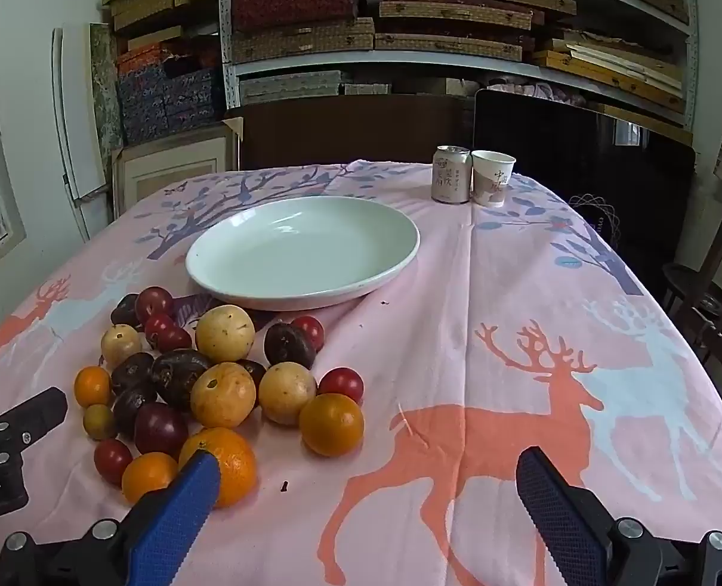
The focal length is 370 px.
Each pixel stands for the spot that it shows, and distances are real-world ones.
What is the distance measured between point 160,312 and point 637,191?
1538mm

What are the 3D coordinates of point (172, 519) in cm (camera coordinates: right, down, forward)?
(-4.7, 5.3, 6.9)

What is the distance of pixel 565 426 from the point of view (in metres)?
0.21

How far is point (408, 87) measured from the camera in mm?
1276

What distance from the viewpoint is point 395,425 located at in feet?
0.73

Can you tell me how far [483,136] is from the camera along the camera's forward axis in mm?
1147

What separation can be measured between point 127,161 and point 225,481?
165.1 centimetres

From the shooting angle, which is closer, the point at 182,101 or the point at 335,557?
the point at 335,557

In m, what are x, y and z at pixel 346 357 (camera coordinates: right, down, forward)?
(-0.011, 0.050, 0.282)

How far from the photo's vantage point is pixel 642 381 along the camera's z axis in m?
0.23

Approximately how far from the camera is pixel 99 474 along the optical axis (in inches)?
7.21

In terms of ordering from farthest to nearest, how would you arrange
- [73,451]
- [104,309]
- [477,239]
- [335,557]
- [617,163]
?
[617,163], [477,239], [104,309], [73,451], [335,557]

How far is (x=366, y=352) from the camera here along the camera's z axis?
28.6 cm

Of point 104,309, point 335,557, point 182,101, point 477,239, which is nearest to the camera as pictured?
point 335,557

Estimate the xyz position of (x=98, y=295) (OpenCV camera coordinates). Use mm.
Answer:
(-336, -11, 386)

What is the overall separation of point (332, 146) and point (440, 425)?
4.160 feet

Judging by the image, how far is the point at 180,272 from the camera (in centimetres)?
42.1

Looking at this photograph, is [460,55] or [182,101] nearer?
[460,55]

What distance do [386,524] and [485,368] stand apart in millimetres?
144

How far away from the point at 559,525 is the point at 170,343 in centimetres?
29.7

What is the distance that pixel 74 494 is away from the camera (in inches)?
6.56

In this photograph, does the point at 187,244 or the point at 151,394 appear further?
the point at 187,244

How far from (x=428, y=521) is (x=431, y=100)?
4.360 ft
